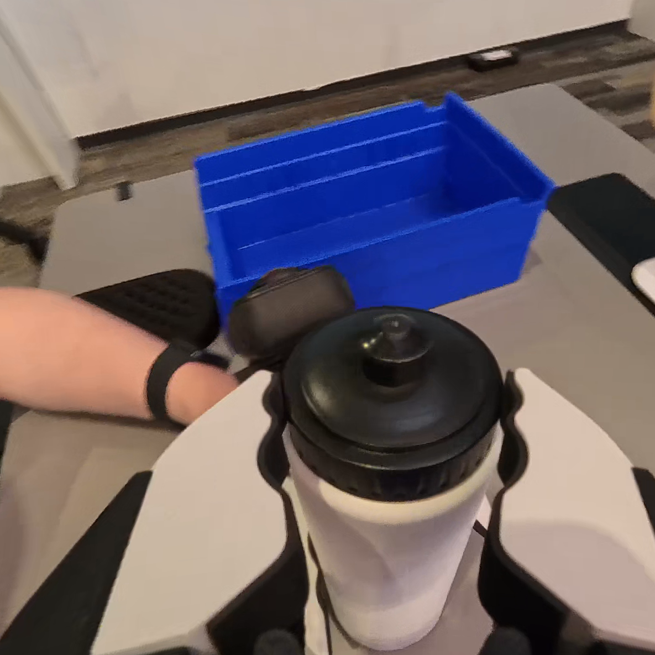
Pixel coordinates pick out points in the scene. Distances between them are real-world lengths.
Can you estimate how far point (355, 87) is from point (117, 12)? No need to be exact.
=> roughly 47in
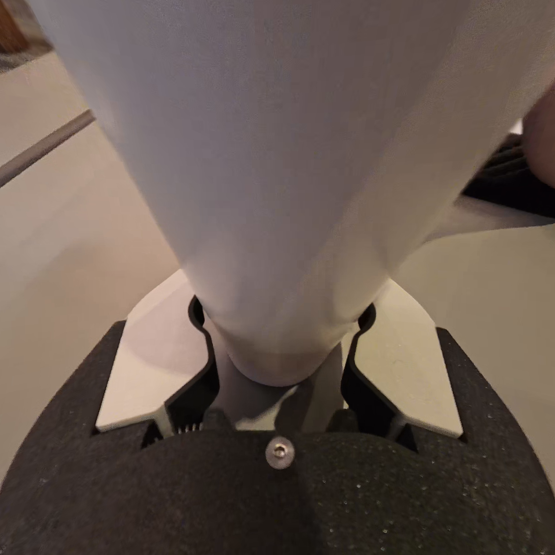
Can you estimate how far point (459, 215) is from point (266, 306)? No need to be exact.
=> roughly 11in
